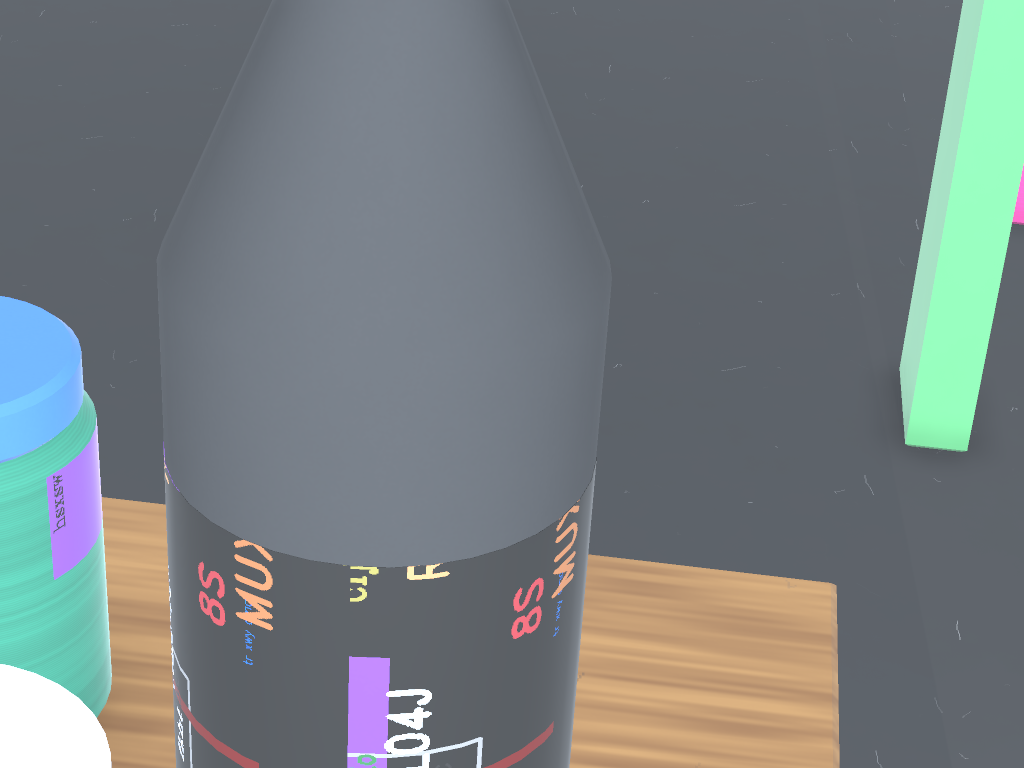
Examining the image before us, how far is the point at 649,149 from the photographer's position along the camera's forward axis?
2.363 meters

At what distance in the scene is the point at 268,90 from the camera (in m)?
0.311

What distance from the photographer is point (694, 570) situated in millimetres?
589

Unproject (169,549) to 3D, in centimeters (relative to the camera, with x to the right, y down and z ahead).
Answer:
(-6.0, 2.9, 35.7)

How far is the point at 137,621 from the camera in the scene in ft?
1.820

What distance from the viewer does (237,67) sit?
98.89 inches

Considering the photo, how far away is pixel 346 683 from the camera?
1.111 ft

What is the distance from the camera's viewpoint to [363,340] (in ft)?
1.010

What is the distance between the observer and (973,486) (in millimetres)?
1772

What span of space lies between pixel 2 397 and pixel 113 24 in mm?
2248

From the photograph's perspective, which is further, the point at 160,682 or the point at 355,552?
the point at 160,682

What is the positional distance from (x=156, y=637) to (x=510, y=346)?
0.867ft

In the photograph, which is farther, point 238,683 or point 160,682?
point 160,682

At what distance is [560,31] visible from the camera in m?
2.679

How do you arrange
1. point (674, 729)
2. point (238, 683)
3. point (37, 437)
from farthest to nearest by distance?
point (674, 729), point (37, 437), point (238, 683)

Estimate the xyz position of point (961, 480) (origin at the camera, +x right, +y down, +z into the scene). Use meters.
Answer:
(0.393, 0.084, 1.779)

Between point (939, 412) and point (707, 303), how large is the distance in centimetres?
32.0

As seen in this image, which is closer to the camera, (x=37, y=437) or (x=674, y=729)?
(x=37, y=437)

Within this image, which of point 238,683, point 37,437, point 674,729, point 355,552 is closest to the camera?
point 355,552

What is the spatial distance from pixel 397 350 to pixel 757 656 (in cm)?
27.4

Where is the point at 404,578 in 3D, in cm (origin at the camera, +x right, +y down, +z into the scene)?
(-1.7, 3.1, 32.8)

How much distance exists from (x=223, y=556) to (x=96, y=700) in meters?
0.187

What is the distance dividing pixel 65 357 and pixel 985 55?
1286 millimetres
